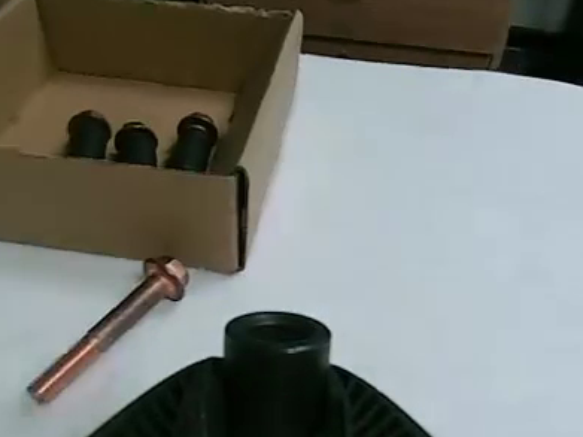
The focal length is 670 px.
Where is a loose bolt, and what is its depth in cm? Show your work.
Position in the image: (111, 330)
Endpoints: (26, 388), (182, 265)
Apparent size = sqrt((182 - 26)^2 + (388 - 265)^2) = 199 px
Actual size: about 7.3 cm
Distance from the camera = focal length * actual size / apparent size = 670 * 7.3 / 199 = 24.6 cm
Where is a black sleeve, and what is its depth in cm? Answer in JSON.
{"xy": [273, 372], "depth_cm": 12.3}
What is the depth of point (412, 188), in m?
0.341
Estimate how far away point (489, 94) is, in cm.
41.3
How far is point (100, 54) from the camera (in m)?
0.396
